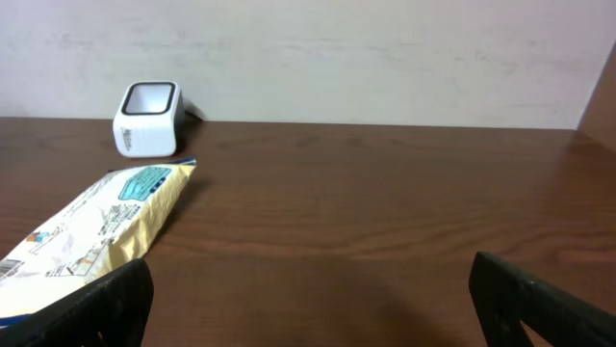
Approach-axis distance from fingertips to the packet, please. Tell me briefly.
Around 166 millimetres to go.
How much do the fingers need to go left or right to get in line with the packet? Tell me briefly.
193 millimetres to the left.
